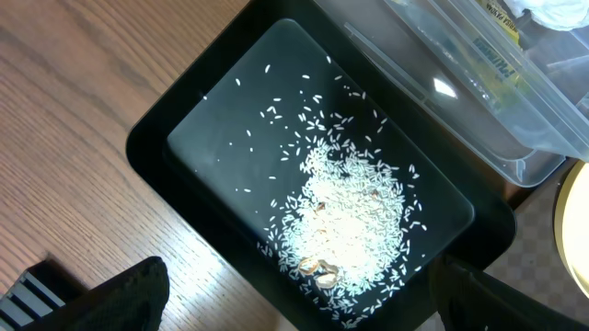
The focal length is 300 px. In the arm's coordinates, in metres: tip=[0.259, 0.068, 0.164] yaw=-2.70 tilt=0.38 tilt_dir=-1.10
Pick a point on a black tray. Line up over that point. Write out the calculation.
Black tray: at (488, 237)
Where the gripper would land: (297, 189)
Error right in the picture ≈ 0.161 m
Error up in the picture ≈ -0.036 m
Picture right, in the arm's axes = (cos(yaw), sin(yaw)) = (cos(-2.70), sin(-2.70)) = (-0.904, -0.427)
Picture up, in the arm's axes = (-sin(yaw), cos(yaw)) = (0.427, -0.904)
Move = error right · picture right + error up · picture up = 0.161 · (-0.904, -0.427) + (-0.036) · (0.427, -0.904) = (-0.161, -0.036) m
New position = tip + move = (0.259, 0.068) + (-0.161, -0.036) = (0.098, 0.032) m
Length of the move = √((-0.161)² + (-0.036)²) = 0.165 m
Already lined up (within 0.02 m)? 0.165 ≥ 0.02, so no
